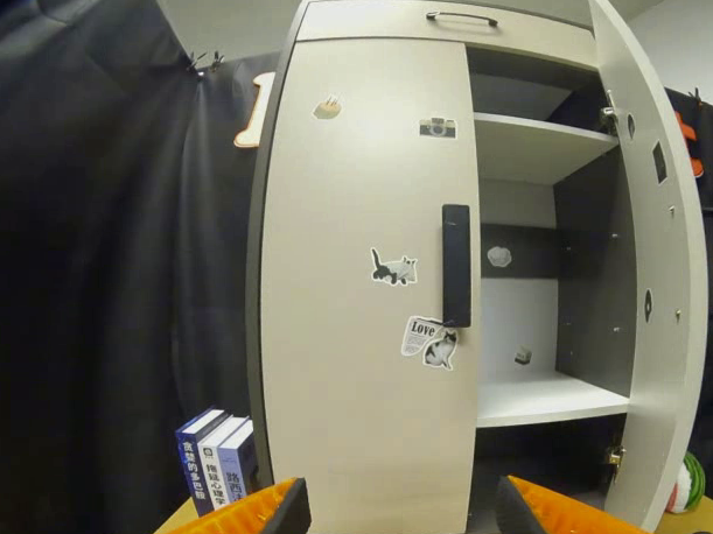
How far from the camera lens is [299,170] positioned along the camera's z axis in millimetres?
414

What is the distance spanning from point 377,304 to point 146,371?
1.969 ft

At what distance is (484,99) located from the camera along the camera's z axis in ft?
2.037

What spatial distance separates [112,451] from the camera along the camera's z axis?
52.9 centimetres

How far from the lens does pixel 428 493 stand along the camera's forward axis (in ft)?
1.229

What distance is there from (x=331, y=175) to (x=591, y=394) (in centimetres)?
49.3

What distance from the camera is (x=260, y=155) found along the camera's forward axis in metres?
0.418

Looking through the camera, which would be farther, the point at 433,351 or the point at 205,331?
the point at 205,331

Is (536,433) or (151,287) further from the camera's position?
(151,287)

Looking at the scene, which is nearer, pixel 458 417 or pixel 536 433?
pixel 458 417

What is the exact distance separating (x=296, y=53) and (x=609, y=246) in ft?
1.842

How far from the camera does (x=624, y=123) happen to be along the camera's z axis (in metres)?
0.390

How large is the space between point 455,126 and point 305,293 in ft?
0.938

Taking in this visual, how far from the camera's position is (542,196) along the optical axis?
2.159 feet

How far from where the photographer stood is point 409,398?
0.384m

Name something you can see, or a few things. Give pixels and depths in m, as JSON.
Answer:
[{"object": "open door", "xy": [654, 269], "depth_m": 0.353}, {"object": "shoe cabinet", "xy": [368, 281], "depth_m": 0.397}, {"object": "shelves", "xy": [549, 398], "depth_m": 0.443}]

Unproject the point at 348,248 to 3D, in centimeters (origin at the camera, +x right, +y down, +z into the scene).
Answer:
(-0.9, -2.2, 40.1)

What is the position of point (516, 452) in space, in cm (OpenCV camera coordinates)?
(29.9, 39.4, 57.5)
